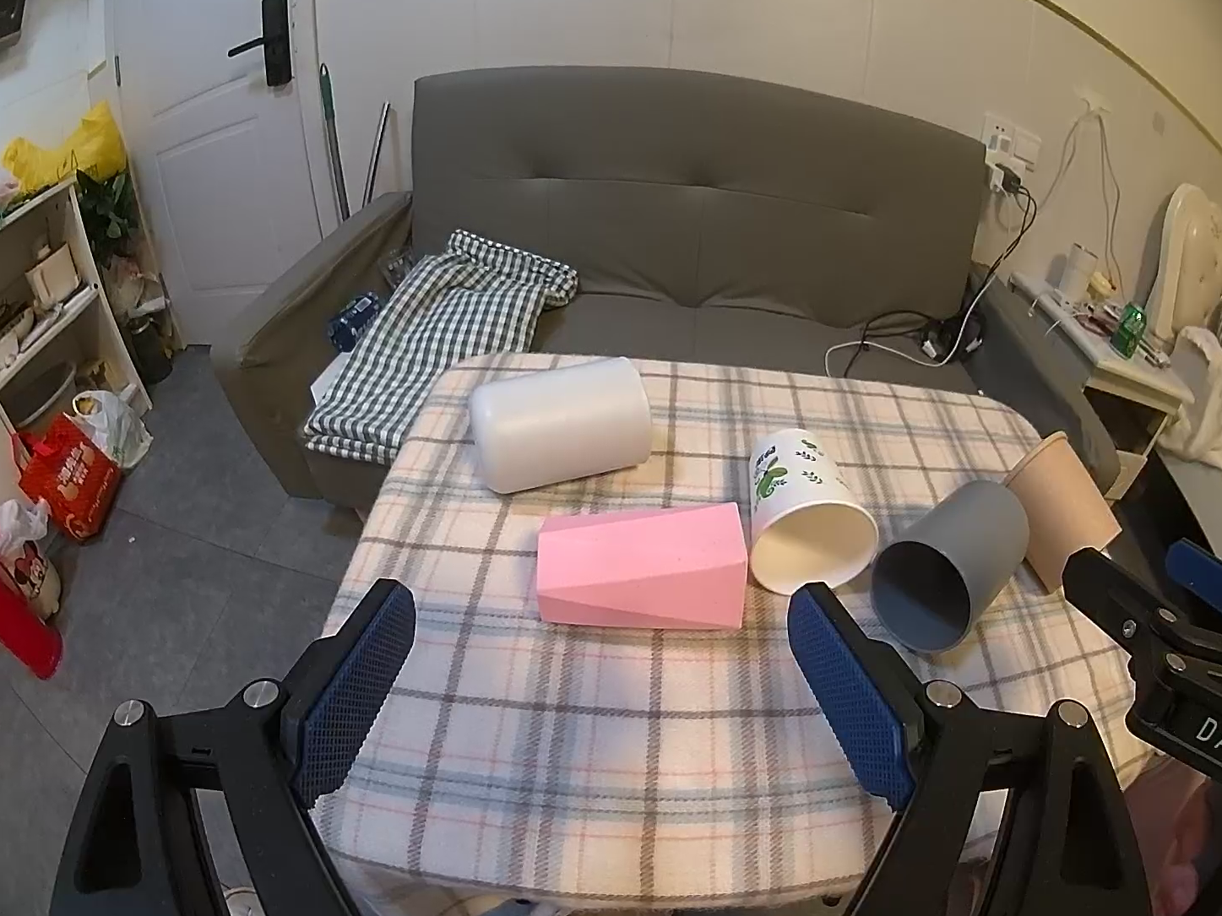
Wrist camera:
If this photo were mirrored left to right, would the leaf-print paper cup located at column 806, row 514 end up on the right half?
No
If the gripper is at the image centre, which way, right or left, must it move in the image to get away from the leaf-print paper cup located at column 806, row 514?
Left
